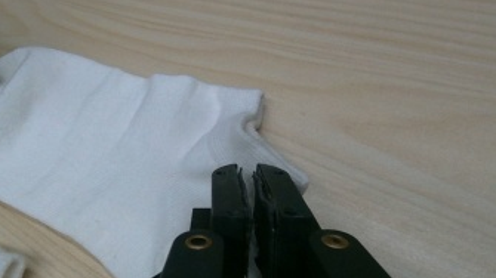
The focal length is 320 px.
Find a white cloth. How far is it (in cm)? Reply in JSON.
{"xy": [94, 144], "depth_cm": 13.6}
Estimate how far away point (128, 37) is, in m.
0.182
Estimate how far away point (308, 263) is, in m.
0.068
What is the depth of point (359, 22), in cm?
15.2
